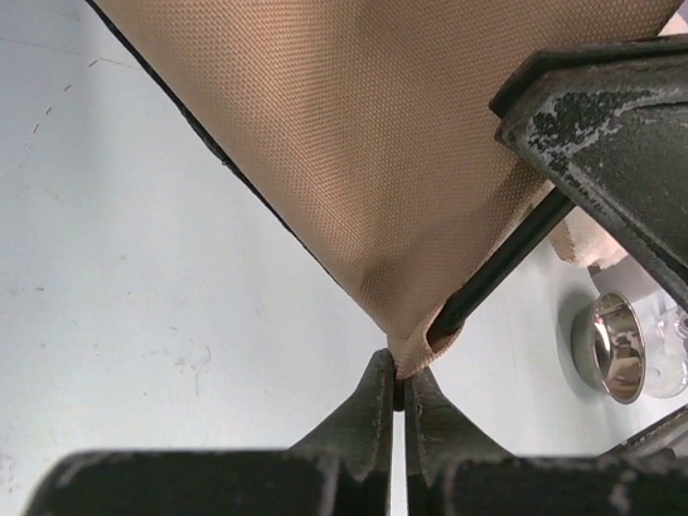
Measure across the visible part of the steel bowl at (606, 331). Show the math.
Actual size ≈ 10.9 cm
Opposite edges: (598, 299), (619, 402)
Size in the image = sqrt((619 - 598)^2 + (402 - 299)^2) = 105 px
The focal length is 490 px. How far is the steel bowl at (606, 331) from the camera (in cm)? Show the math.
Distance = focal length * actual size / size in the image = 490 * 10.9 / 105 = 50.9 cm
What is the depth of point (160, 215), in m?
0.25
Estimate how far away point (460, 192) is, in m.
0.11
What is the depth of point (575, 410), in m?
0.49
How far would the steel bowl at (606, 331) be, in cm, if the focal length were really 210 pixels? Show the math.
Distance = focal length * actual size / size in the image = 210 * 10.9 / 105 = 21.8 cm
